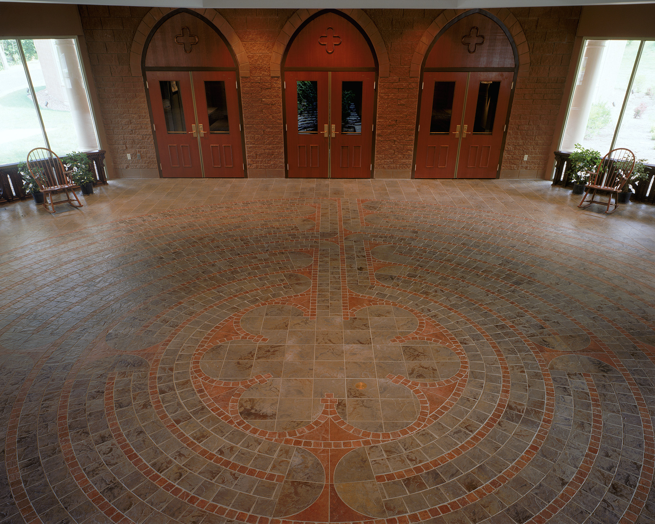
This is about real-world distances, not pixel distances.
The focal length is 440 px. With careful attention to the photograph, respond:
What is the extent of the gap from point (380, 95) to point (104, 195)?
5.71m

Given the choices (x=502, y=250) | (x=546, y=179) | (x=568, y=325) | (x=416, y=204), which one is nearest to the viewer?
(x=568, y=325)

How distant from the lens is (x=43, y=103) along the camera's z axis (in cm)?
802

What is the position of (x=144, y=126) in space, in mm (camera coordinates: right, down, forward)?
(-3765, -2796, 8984)

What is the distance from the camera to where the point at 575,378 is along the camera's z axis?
3746 mm

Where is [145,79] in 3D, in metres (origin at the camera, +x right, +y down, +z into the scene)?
(-3.60, -3.62, 8.63)

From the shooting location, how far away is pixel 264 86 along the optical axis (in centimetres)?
868

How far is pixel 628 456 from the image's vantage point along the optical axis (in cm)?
301

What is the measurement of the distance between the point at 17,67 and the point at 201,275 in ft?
18.4

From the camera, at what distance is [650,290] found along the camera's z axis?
16.8 feet

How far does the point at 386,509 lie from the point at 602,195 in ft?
26.8

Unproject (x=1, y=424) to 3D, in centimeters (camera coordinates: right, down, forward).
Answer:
(-244, 122, 327)

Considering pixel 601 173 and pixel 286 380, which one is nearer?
pixel 286 380

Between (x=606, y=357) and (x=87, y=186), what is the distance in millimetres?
8650

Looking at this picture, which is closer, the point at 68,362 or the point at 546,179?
the point at 68,362

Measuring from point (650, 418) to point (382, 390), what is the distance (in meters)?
2.03

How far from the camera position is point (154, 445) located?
3.11m

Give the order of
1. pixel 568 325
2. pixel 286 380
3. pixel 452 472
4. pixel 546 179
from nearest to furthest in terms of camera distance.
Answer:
1. pixel 452 472
2. pixel 286 380
3. pixel 568 325
4. pixel 546 179

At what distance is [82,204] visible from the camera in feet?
25.7

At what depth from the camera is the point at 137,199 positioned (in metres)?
8.11

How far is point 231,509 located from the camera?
2660 millimetres

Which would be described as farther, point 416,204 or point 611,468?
point 416,204

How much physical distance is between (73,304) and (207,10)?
20.0ft
